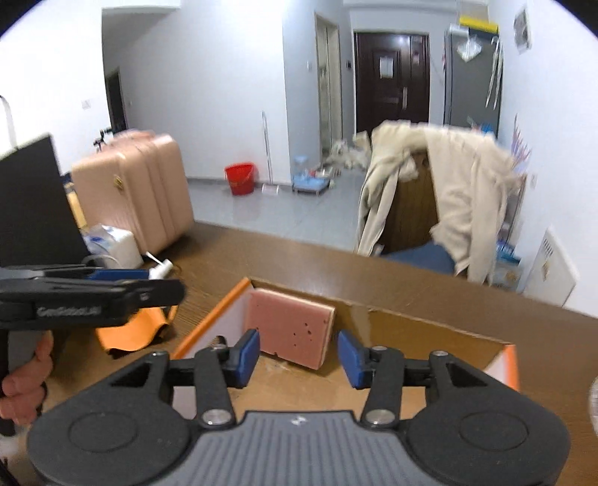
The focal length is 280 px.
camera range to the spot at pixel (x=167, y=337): 0.4 meters
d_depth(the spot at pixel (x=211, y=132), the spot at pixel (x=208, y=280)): 2.3 meters
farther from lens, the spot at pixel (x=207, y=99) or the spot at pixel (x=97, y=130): The spot at pixel (x=207, y=99)
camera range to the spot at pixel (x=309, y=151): 2.9 meters
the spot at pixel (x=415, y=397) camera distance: 0.3 meters
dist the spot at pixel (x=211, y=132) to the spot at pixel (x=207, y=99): 0.4 meters
